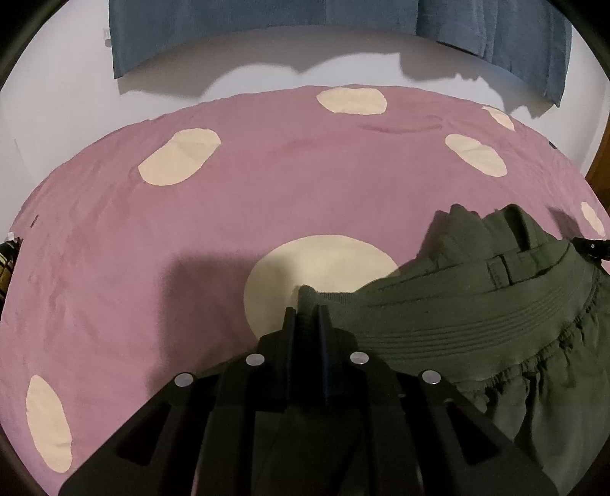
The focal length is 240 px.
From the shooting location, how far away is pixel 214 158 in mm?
213

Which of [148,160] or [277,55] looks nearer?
[148,160]

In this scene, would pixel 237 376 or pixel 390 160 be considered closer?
pixel 237 376

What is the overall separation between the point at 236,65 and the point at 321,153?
0.422m

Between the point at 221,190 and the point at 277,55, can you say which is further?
the point at 277,55

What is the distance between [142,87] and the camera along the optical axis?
0.355 metres

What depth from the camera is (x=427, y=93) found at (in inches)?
12.89

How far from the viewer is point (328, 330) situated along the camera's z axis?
92mm

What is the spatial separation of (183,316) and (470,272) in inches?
7.20

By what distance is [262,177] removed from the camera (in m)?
0.197

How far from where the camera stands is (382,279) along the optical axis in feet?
0.454

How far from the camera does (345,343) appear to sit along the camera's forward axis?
0.289 ft

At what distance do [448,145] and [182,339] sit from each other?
34.6 centimetres

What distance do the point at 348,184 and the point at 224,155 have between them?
13.0cm

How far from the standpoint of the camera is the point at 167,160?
215 mm

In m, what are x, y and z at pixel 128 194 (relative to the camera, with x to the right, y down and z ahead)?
(-0.195, -0.067, 0.195)

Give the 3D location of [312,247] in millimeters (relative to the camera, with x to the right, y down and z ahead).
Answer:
(4, -5, 159)

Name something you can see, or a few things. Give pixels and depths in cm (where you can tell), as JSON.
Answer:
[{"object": "ribbed elastic waistband", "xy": [476, 316], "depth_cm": 10.6}, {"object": "blue curtain", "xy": [265, 13]}]
